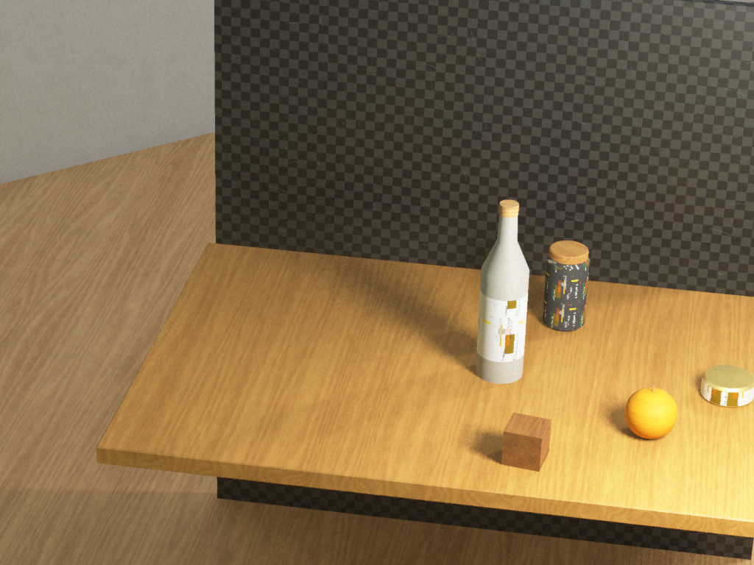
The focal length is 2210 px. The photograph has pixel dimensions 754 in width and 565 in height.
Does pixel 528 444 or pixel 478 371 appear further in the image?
pixel 478 371

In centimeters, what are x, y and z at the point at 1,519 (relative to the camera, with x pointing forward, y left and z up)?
(424.6, 72.3, -45.7)

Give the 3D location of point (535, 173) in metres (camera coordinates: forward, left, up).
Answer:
(3.911, -0.281, 0.194)

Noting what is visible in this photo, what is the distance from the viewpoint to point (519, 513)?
13.892ft

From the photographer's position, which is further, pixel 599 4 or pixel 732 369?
pixel 599 4

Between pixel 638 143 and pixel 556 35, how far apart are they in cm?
24.2

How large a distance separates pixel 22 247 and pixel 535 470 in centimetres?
230.3

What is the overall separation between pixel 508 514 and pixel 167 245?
1.433 meters

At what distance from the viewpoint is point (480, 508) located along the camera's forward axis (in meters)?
4.244

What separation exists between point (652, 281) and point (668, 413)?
64.3cm

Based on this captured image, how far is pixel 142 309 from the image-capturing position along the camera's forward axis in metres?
5.033

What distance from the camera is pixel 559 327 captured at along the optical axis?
3.692 m

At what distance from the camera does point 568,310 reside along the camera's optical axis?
3675 millimetres

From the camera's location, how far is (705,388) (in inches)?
137.74

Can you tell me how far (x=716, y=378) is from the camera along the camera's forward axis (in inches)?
137.80

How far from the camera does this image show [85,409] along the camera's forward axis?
4.626 m
